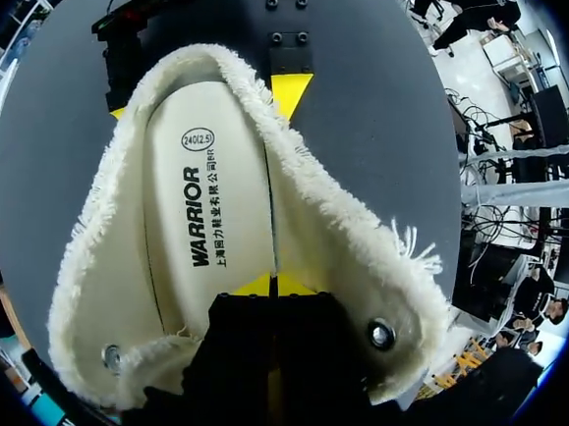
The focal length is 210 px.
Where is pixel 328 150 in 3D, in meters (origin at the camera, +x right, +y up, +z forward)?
(0.029, 0.040, 0.127)

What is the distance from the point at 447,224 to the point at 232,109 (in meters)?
0.20

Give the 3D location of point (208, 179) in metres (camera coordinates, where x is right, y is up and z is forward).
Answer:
(-0.032, 0.014, 0.084)

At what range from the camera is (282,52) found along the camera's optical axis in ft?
0.25

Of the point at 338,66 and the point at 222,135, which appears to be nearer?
the point at 222,135

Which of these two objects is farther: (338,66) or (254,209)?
(338,66)

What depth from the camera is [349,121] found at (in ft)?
0.42

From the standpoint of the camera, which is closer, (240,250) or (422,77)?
(240,250)

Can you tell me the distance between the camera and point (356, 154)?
130mm

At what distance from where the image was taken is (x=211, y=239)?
0.09 metres

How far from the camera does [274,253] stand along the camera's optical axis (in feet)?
0.31

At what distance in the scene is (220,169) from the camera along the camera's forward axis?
0.276 ft

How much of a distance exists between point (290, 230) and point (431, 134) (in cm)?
15.9

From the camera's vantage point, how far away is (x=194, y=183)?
0.08m

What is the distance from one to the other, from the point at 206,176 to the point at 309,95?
0.09 m

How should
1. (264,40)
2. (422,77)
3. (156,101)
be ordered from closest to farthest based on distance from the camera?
(156,101) < (264,40) < (422,77)

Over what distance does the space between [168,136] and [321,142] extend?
0.09 meters

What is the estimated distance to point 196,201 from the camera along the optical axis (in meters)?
0.08

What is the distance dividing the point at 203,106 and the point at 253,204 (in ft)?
0.16

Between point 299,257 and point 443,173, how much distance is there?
0.524ft

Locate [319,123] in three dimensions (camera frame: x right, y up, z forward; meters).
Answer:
(0.024, 0.058, 0.125)

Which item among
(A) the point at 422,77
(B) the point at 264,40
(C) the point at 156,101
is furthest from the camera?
(A) the point at 422,77

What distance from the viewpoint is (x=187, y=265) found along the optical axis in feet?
0.28
